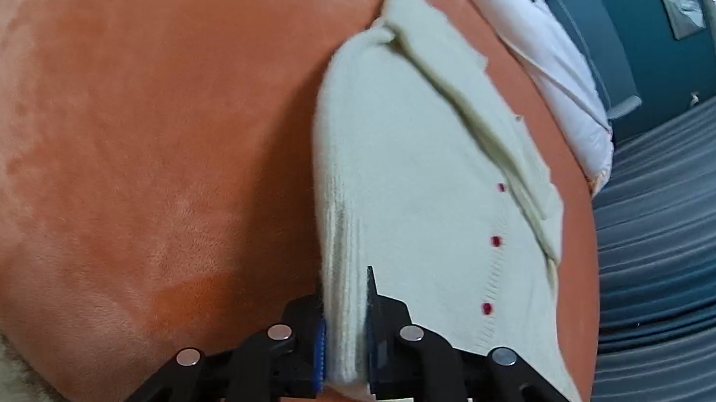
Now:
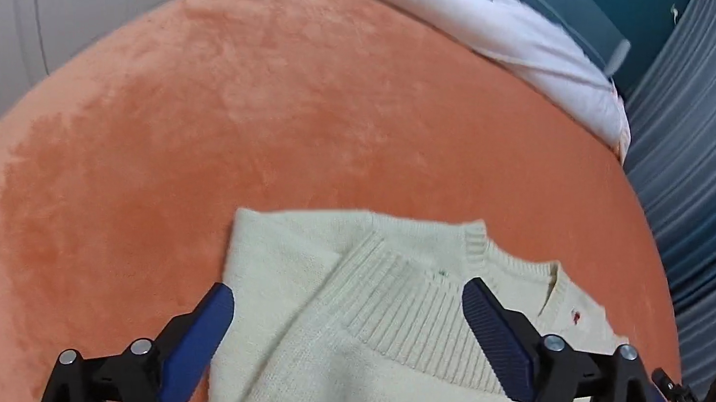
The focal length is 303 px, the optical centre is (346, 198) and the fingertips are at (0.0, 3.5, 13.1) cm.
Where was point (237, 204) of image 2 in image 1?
[299, 46]
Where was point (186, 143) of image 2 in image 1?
out of view
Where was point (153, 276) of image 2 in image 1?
[207, 73]
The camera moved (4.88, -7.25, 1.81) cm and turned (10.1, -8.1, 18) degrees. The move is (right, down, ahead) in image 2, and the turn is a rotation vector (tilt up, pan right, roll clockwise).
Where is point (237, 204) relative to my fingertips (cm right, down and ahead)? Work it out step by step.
In image 1: (299, 46)
Lens distortion: too large to triangulate
Depth ≈ 22.1 cm
Right of the camera ≈ -8.4 cm
Down from the camera ≈ 0.4 cm
From the fingertips = (right, down, depth) − fingertips = (-8.4, 0.4, 22.1) − (0.0, 3.5, 13.1) = (-8.4, -3.1, 9.0) cm
Between the fingers? no
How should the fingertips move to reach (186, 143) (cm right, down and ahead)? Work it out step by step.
In image 1: out of view, so can't triangulate
Depth ≈ 23.1 cm
Right of the camera ≈ -13.8 cm
Down from the camera ≈ -4.8 cm
From the fingertips = (right, down, depth) − fingertips = (-13.8, -4.8, 23.1) − (0.0, 3.5, 13.1) = (-13.8, -8.3, 10.0) cm
Between the fingers? no
